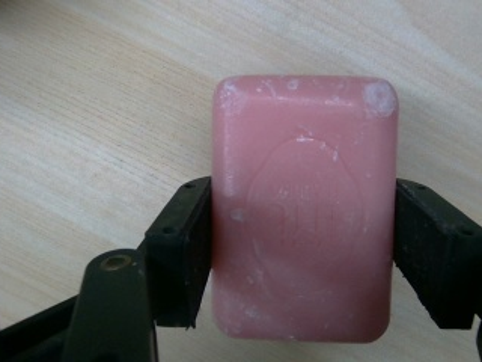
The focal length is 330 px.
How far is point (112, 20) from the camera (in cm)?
13.4
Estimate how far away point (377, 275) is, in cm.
8.6
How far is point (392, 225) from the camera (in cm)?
8.8
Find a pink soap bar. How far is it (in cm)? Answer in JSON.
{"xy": [305, 128], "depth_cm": 8.3}
